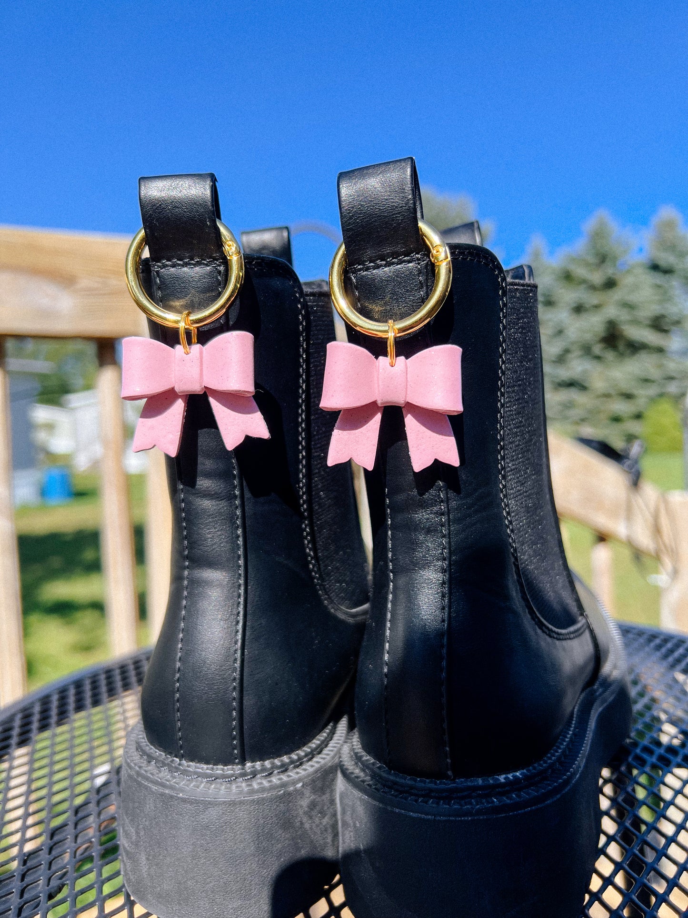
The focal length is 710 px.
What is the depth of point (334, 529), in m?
0.232
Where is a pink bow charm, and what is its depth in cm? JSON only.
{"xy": [188, 379], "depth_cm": 18.5}
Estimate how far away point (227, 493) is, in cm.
19.8
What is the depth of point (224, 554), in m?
0.200
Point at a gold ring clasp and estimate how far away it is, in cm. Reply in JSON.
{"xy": [401, 323], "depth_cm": 17.9}
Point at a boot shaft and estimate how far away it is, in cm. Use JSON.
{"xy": [463, 523], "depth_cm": 19.4}
